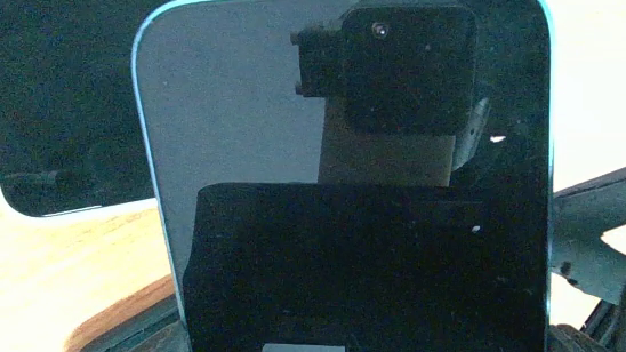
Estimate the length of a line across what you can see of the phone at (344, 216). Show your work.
Actual span ≈ 7.1 cm
Edges: (162, 216), (548, 216)
Apparent span = 548 - 162 = 386 px
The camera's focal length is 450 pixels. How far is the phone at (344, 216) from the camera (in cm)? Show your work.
Depth = focal length · actual span / apparent span = 450 · 7.1 / 386 = 8.3 cm
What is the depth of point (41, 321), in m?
0.16
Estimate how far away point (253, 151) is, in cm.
8.0
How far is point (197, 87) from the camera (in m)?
0.08
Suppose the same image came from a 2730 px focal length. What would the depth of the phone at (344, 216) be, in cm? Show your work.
Depth = focal length · actual span / apparent span = 2730 · 7.1 / 386 = 50.2 cm
